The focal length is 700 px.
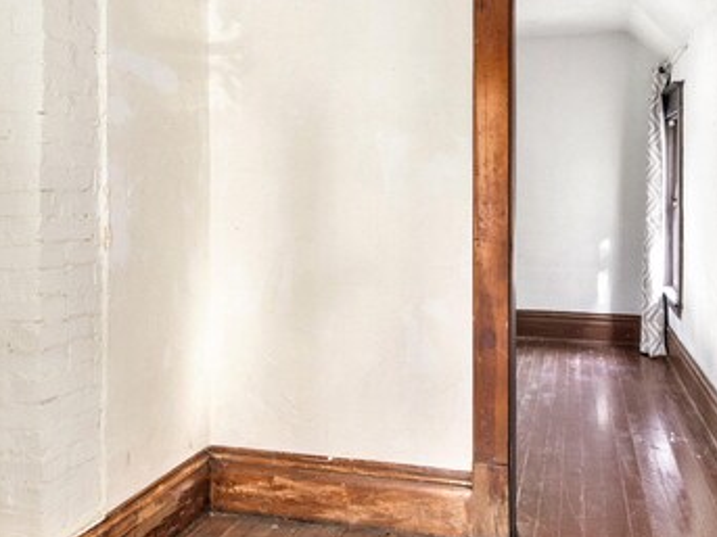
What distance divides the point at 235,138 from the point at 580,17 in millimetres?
3325

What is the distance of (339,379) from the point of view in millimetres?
2628

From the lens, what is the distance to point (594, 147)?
5561mm

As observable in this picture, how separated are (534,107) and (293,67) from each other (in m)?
3.61

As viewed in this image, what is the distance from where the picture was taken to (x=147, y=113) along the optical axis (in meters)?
2.34

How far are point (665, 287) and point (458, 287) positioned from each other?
11.1ft

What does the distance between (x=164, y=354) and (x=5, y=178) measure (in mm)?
819

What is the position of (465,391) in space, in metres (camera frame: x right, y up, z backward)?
(0.38, -0.43, -2.48)

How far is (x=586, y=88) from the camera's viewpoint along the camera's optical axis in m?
5.53

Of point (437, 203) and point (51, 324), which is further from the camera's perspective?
point (437, 203)

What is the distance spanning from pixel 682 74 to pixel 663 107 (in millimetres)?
759

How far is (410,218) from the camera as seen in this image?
2.48m

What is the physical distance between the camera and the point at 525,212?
5753 millimetres

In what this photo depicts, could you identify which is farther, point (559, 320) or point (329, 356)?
point (559, 320)

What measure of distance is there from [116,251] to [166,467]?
812 millimetres

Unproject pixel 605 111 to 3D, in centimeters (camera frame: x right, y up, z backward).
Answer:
(201, 128, -550)

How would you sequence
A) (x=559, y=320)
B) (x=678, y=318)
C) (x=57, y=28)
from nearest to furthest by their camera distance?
(x=57, y=28)
(x=678, y=318)
(x=559, y=320)

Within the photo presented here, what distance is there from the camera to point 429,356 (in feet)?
8.25

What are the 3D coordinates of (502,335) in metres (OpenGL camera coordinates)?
(0.50, -0.22, -2.40)

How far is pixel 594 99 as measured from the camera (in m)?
5.52

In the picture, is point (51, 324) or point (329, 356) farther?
point (329, 356)

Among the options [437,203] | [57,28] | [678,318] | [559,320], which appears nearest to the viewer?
[57,28]

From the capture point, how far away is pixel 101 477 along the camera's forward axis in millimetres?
2219
